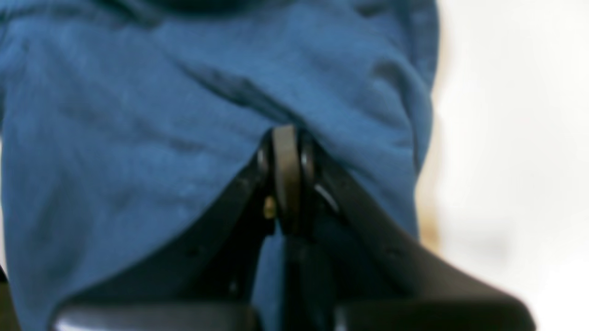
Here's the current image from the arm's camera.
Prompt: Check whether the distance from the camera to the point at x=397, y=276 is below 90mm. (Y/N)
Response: Y

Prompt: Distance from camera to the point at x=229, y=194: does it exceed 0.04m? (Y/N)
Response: Y

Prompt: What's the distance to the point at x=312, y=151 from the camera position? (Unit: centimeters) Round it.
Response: The point at x=312, y=151 sits about 10cm away.

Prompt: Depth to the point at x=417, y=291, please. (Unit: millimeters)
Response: It's roughly 48mm from the lens.

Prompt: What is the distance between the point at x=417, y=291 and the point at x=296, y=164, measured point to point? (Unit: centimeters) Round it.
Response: About 6cm, straight-line.

